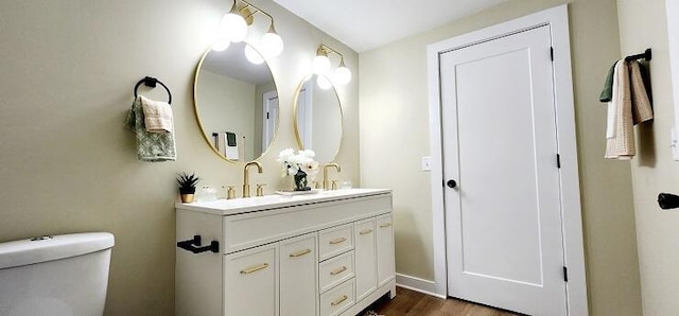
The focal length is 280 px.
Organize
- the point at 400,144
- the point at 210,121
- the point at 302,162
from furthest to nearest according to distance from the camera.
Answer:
the point at 400,144 > the point at 302,162 > the point at 210,121

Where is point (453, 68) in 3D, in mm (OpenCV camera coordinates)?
(971, -764, 2381)

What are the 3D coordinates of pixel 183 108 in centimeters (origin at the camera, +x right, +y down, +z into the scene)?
(-88, -28, 158)

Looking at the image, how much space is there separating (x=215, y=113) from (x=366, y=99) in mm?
1621

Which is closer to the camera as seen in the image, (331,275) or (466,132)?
(331,275)

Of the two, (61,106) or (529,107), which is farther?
(529,107)

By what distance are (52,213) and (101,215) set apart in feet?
0.52

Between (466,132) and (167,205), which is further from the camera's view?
(466,132)

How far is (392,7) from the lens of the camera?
7.20ft

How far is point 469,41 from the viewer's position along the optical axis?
2299 mm

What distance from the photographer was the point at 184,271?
4.77ft

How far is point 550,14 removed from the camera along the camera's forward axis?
1973 mm

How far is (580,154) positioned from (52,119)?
2897 millimetres

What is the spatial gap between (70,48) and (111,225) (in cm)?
81

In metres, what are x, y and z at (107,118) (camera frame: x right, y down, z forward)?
(-1.09, -0.19, 1.31)

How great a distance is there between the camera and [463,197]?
7.56 feet

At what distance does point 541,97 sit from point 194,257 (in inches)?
95.7

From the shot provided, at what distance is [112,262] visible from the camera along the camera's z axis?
4.26ft

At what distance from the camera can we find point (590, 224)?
183 cm

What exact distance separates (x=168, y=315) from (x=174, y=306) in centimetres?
4

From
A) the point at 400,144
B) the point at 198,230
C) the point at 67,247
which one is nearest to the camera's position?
the point at 67,247

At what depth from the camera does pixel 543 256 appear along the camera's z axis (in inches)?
77.3

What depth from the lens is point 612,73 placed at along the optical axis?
1.48 metres
